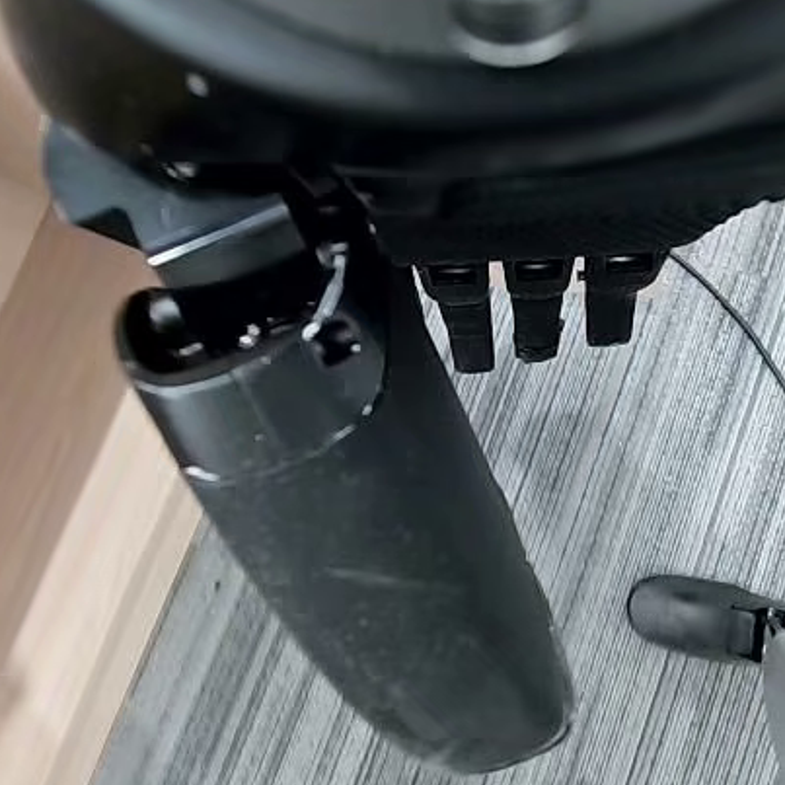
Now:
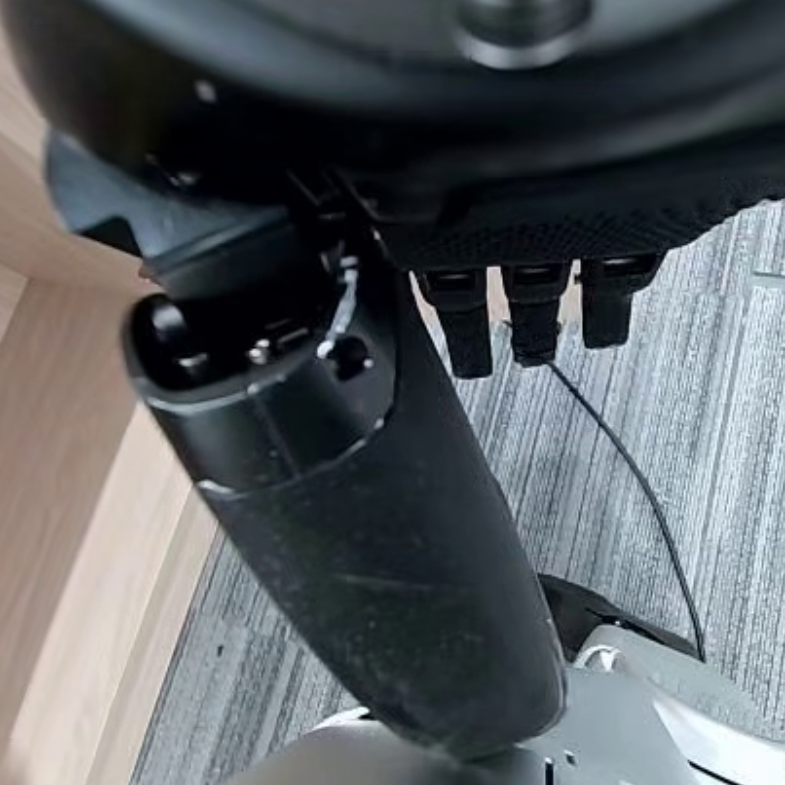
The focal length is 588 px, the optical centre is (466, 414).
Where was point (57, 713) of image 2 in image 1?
[58, 630]
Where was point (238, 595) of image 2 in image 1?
hidden
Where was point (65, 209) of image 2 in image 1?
on the gripper
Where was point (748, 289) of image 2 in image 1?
out of view
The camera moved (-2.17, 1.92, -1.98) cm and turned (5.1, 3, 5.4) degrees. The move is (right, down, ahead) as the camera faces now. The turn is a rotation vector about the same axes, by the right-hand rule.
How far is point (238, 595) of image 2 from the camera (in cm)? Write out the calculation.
Same point in image 1: hidden, so can't triangulate
Estimated depth ~ 67.2 cm
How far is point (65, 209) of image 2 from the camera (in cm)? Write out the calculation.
Same point in image 1: it moves with the camera, so can't triangulate
Estimated depth ~ 6.4 cm
